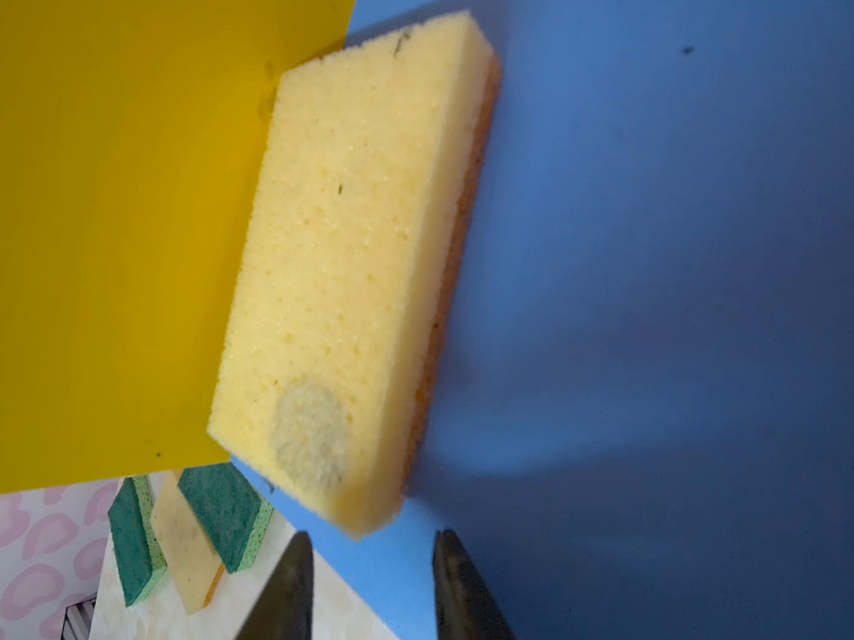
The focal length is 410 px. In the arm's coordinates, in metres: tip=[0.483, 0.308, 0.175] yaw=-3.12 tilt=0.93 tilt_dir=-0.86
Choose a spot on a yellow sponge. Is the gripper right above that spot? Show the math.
Yellow sponge: at (345, 270)
Spot straight below the gripper: (407, 537)
Offset right in the picture ~ -0.002 m
Offset up in the picture ~ 0.063 m
Picture right, in the arm's axes = (cos(yaw), sin(yaw)) = (cos(-3.12), sin(-3.12)) = (-1.000, -0.022)
Picture up, in the arm's axes = (-sin(yaw), cos(yaw)) = (0.022, -1.000)
Move = offset right * picture right + offset up * picture up = -0.002 * (-1.000, -0.022) + 0.063 * (0.022, -1.000) = (0.003, -0.063) m
Goal = tip + move = (0.483, 0.308) + (0.003, -0.063) = (0.486, 0.245) m
Length of the move = sqrt(0.003**2 + (-0.063)**2) = 0.063 m
Lined up (within 0.02 m)? 0.063 >= 0.02, so no
